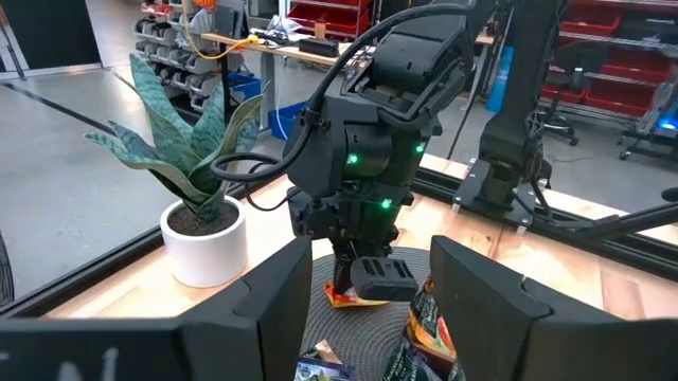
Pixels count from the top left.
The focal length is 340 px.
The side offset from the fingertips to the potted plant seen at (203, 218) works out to 6.7 in to the left.
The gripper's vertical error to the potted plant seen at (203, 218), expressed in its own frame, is 4.2 in down.
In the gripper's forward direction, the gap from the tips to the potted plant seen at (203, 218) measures 10.4 in.
